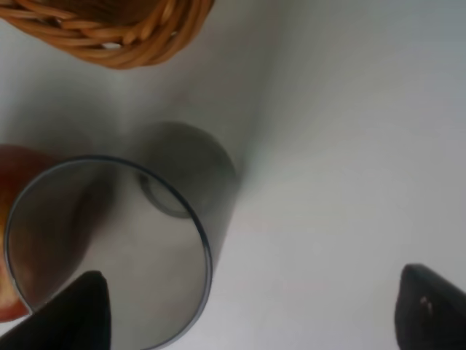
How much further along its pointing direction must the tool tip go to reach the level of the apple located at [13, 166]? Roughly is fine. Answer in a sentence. Along the gripper's pointing direction, the apple located at [13, 166] lies ahead of the fingertips by 7 cm.
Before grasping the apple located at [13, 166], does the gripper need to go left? yes
